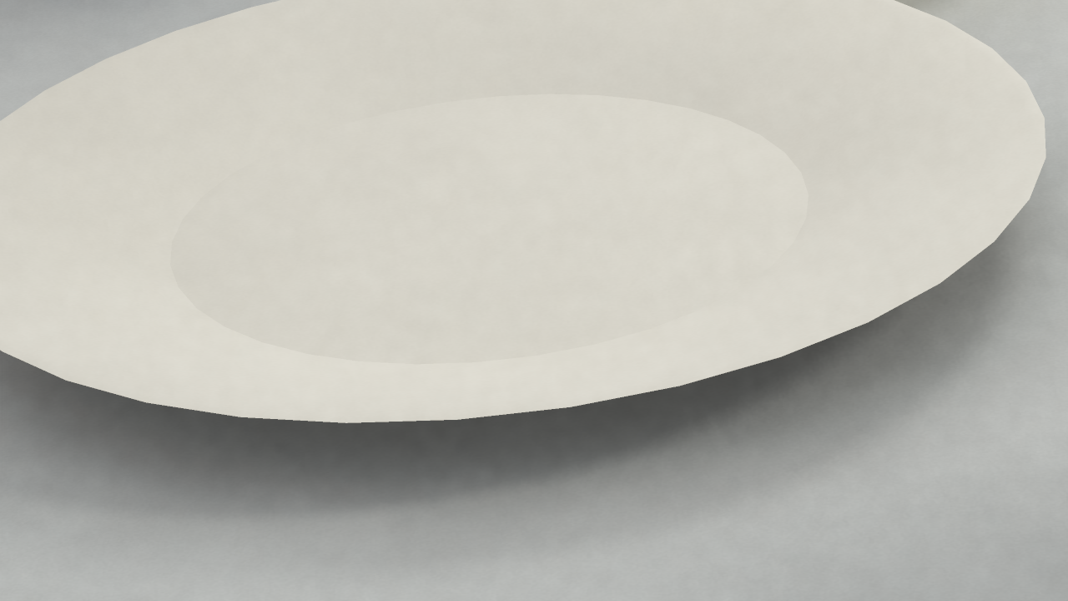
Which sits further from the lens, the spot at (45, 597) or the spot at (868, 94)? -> The spot at (868, 94).
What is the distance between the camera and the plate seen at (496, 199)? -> Approximately 81.7 cm.
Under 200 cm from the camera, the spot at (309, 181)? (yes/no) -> Yes.
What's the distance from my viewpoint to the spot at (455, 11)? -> Approximately 89.9 cm.
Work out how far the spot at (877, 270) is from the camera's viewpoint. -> Approximately 74.2 cm.
